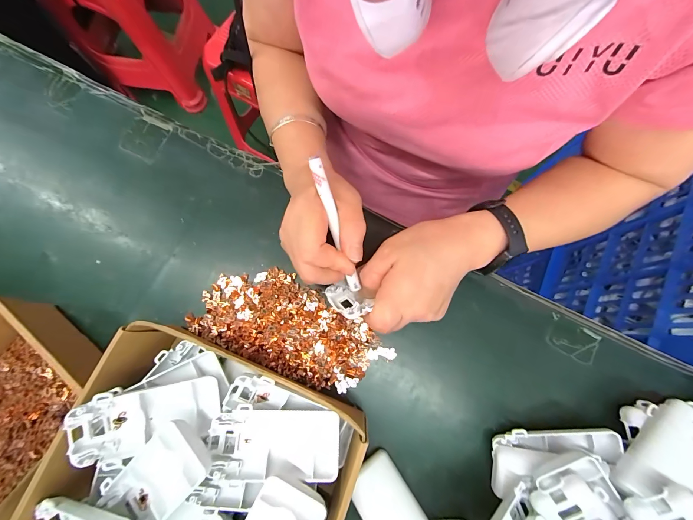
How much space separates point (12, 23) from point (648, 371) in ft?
4.956

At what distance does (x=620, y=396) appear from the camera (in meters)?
0.265

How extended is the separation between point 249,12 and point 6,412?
17.20 inches

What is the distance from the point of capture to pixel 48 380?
279 millimetres

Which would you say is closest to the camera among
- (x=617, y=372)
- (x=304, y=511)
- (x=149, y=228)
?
(x=304, y=511)

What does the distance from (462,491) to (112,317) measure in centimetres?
36.7

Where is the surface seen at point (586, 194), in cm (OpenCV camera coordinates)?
(21.4, -5.9, 26.3)

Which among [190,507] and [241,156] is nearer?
[190,507]

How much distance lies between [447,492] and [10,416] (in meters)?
0.400

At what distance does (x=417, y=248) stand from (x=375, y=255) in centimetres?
3.4

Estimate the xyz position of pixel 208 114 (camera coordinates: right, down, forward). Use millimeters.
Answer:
(-609, -640, 1302)

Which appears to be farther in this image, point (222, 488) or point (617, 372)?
point (617, 372)

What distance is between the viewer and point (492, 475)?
249 millimetres

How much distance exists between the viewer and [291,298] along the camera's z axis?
11.50 inches

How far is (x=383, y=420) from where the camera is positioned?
0.895 ft

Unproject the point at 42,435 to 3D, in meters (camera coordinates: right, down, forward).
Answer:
(-0.276, 0.159, 0.267)

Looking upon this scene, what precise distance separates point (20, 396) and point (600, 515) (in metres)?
0.485

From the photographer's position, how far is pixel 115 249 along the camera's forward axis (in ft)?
1.030

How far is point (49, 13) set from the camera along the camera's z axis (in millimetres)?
907

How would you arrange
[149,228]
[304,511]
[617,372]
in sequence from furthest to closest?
[149,228] > [617,372] > [304,511]

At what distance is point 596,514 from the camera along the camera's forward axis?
19.9 cm

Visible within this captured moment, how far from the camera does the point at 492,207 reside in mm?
246
